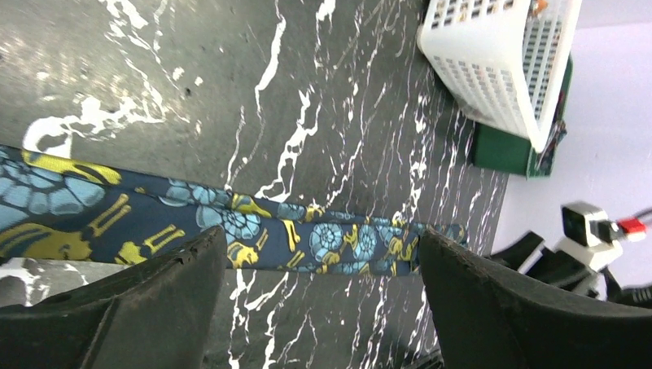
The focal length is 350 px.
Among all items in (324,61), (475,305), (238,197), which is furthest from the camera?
(324,61)

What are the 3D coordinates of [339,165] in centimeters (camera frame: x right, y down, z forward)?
(1.2, -1.5, 29.3)

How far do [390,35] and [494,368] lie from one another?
29.7 centimetres

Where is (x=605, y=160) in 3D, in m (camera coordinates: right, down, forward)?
(0.579, -0.050, 0.719)

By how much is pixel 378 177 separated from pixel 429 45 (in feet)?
0.459

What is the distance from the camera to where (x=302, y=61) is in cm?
24.0

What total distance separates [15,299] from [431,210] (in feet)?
1.404

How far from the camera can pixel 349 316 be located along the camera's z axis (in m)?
0.350

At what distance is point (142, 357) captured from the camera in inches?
3.18

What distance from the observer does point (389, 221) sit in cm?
35.9

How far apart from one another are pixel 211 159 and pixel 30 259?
0.299 ft

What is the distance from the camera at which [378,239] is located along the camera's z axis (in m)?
0.334

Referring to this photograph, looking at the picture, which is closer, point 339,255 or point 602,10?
point 339,255

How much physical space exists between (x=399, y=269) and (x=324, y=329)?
0.119 metres

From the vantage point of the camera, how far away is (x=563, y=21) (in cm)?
47.2

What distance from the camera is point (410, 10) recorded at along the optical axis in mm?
339

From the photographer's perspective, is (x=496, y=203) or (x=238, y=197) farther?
(x=496, y=203)

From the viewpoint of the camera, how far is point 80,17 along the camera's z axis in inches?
5.54

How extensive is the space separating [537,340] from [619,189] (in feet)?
2.754

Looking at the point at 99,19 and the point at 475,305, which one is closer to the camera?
the point at 475,305

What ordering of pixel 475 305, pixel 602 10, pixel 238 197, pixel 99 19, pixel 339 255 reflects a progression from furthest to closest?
pixel 602 10, pixel 339 255, pixel 238 197, pixel 99 19, pixel 475 305

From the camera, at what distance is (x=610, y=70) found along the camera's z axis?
2.427ft

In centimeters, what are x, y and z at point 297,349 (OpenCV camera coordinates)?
(-2.4, 13.9, 29.1)
